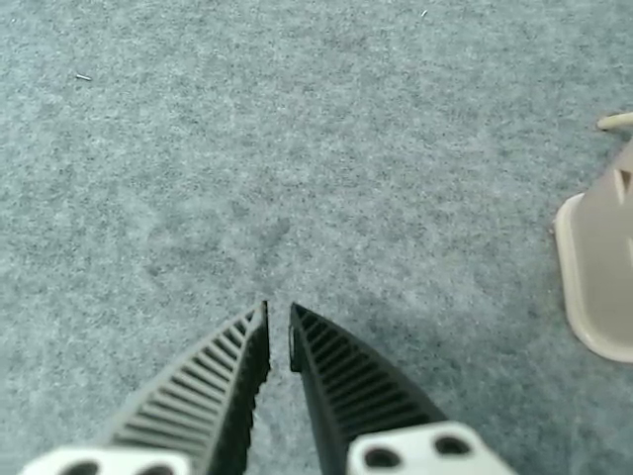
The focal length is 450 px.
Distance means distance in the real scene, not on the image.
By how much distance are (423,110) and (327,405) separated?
0.150 metres

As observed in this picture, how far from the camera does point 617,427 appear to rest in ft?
0.470

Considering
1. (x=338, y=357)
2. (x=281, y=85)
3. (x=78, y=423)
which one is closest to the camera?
(x=338, y=357)

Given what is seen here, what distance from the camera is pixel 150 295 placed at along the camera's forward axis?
0.549ft

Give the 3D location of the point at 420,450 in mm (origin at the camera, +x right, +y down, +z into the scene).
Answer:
(17, 33, 69)

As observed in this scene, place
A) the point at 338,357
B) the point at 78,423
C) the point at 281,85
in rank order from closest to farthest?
1. the point at 338,357
2. the point at 78,423
3. the point at 281,85

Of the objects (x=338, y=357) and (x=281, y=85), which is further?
(x=281, y=85)

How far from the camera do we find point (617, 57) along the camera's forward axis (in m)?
0.208

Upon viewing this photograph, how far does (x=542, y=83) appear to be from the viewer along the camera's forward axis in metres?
0.202

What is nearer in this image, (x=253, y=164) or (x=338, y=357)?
(x=338, y=357)

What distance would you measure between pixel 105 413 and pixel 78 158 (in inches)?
4.11

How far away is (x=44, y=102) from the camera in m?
0.204

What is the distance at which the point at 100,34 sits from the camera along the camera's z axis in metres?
0.223

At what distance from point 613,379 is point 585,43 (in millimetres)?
154

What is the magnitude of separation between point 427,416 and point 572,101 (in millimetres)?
175

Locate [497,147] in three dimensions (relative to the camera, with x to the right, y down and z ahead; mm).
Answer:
(79, -35, 188)

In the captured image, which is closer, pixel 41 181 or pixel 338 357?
pixel 338 357

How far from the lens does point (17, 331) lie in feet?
0.535

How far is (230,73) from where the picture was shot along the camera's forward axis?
0.694ft

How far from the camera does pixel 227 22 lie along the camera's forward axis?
0.741 ft

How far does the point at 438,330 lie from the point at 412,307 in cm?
1.2

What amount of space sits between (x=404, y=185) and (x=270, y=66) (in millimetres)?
87

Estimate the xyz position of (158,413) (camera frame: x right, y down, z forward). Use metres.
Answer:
(-0.027, 0.033, 0.082)
